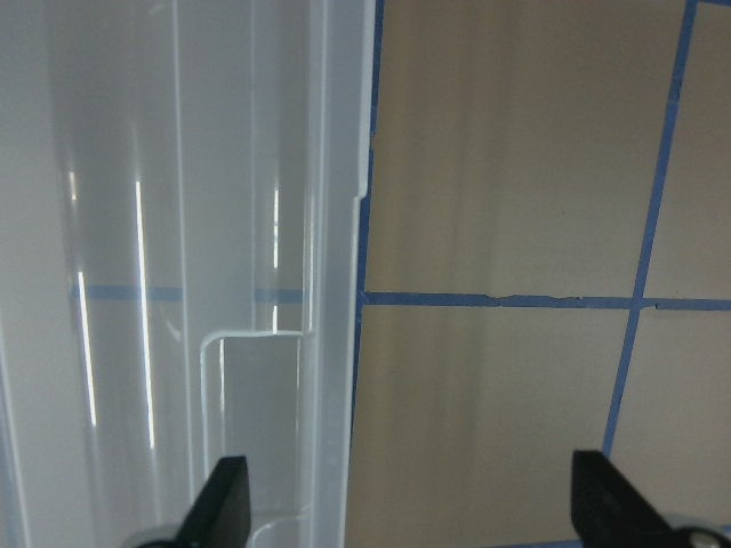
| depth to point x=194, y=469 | 40.6cm |
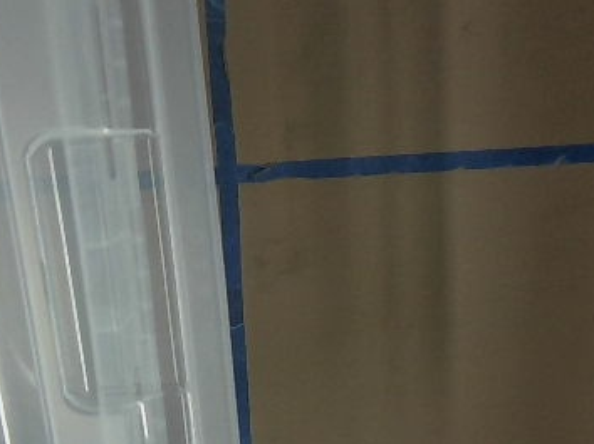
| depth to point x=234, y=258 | 41.8cm |
